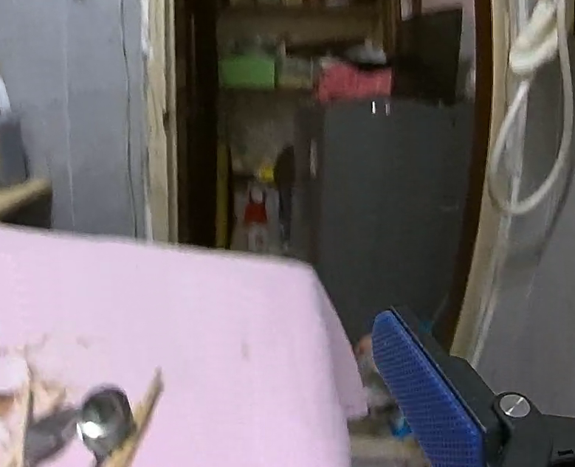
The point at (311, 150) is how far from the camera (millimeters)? around 1304 mm
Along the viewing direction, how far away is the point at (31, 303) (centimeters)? around 38.6 cm
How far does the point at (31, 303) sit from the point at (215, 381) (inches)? around 8.1 in
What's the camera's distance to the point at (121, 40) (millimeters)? around 750 mm
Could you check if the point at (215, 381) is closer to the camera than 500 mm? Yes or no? yes
